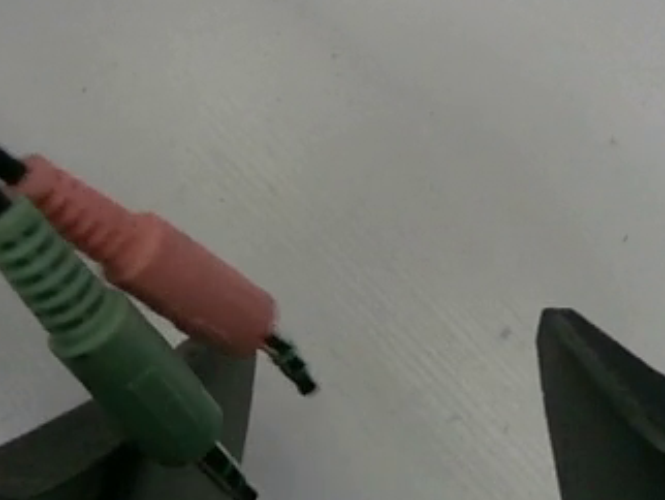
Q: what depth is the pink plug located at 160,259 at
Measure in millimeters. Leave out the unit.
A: 85
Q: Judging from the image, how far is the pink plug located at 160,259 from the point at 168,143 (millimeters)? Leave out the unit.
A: 270
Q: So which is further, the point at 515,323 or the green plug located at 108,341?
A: point at 515,323
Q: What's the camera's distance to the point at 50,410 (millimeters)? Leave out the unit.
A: 328
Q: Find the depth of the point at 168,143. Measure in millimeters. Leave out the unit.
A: 347
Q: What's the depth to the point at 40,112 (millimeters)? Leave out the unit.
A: 353
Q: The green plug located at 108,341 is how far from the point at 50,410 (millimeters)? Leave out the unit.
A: 268
